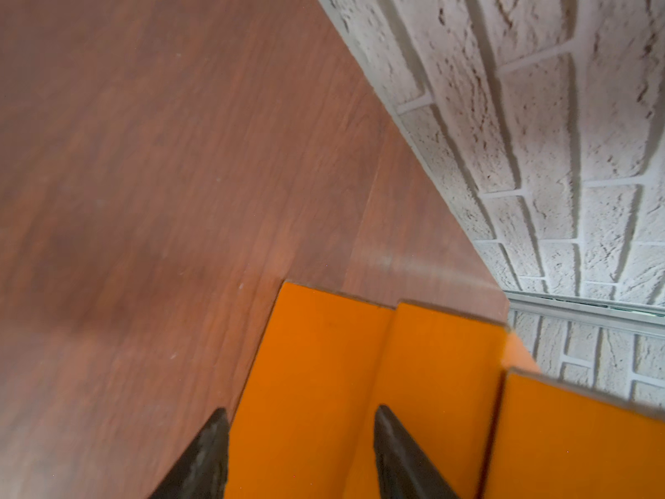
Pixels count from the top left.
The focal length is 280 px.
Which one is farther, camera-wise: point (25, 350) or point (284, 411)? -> Point (284, 411).
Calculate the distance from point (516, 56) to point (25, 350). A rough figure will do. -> ~12 in.
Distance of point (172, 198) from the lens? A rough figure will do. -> ~5 in.
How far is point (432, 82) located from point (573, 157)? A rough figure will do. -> ~6 in.
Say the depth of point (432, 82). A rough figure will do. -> ~10 in.
